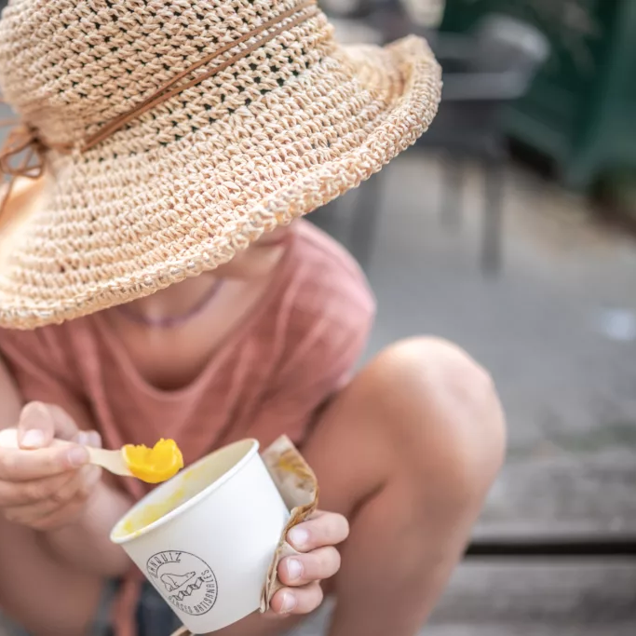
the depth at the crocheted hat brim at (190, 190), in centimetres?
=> 61 centimetres
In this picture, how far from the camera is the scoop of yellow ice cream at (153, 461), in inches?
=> 23 inches
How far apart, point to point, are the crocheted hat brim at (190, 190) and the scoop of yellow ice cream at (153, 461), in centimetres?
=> 15 centimetres
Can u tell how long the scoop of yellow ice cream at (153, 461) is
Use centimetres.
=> 3 centimetres
